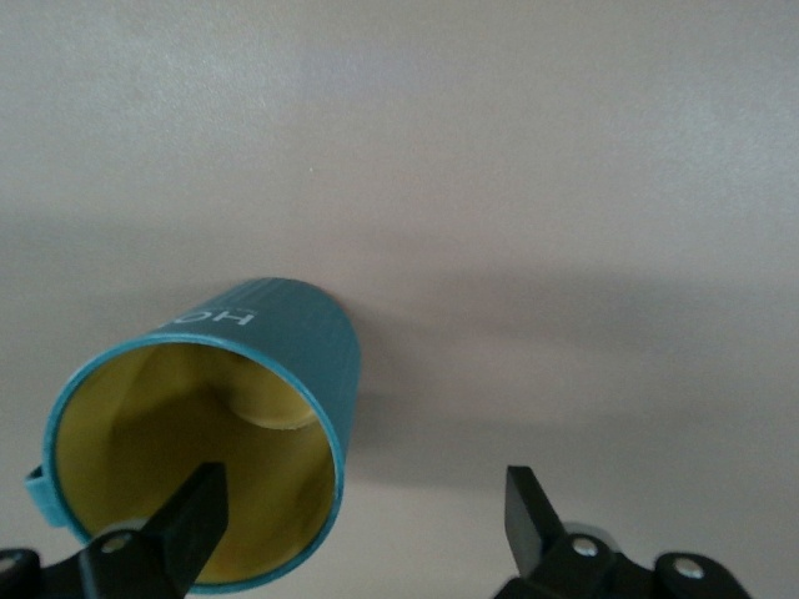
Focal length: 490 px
Which way should the end effector shift to line up with the cup at [212, 431], left or right? -> left
In the direction the fingers point, how far is the cup at [212, 431] ahead of the jaws? (Unit: cm) -> 4.9 centimetres
